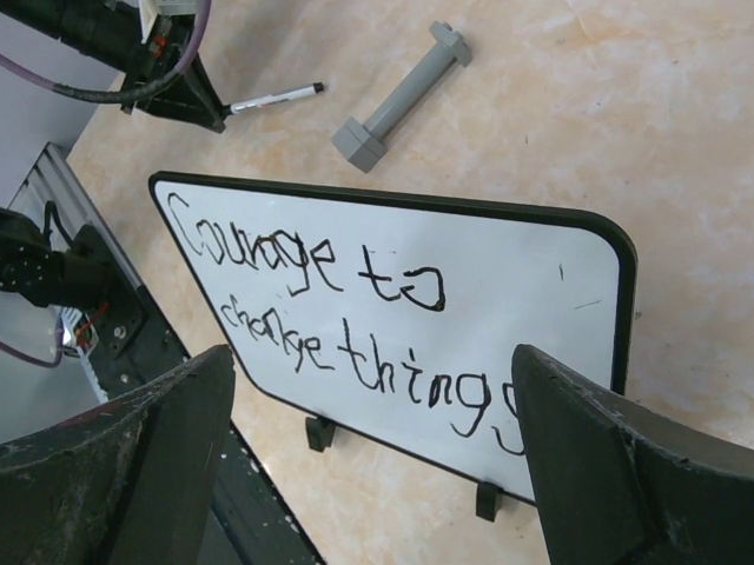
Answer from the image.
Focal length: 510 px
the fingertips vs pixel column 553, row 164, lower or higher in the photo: lower
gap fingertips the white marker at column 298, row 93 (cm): 43.7
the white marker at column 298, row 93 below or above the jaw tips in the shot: above
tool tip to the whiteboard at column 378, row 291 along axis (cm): 9.2
